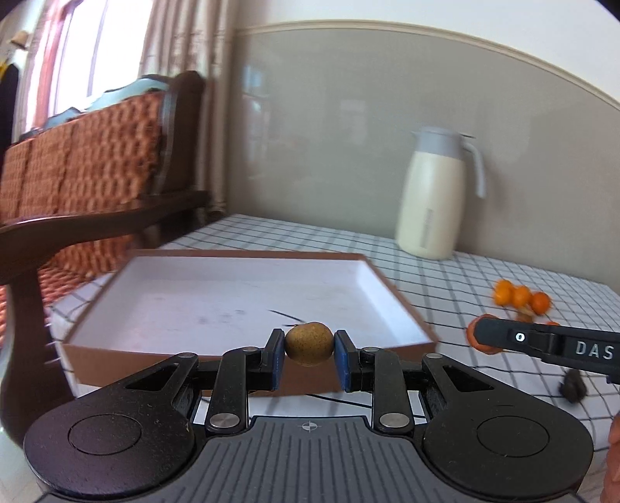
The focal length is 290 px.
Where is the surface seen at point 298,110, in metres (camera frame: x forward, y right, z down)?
(0.663, -0.027, -0.399)

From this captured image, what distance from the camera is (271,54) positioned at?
62.3cm

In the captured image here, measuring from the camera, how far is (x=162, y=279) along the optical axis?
14.41 inches

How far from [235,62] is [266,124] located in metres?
0.227

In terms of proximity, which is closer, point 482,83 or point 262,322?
point 262,322

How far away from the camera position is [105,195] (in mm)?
618

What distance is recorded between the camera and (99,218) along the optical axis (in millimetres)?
396

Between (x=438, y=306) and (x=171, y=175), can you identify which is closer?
(x=438, y=306)

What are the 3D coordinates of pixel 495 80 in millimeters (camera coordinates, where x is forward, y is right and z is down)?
(492, 462, -461)

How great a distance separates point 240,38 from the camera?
620 mm

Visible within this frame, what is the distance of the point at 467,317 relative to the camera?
0.357m

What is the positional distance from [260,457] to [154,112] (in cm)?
77.3

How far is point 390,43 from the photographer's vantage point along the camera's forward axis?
0.538 m

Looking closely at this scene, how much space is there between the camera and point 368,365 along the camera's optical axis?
0.098 metres

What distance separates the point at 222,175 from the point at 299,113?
10.56 inches

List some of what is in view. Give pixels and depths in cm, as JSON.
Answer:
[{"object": "brown fruit", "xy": [309, 344], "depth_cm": 12.9}]

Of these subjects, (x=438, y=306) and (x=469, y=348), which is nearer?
(x=469, y=348)
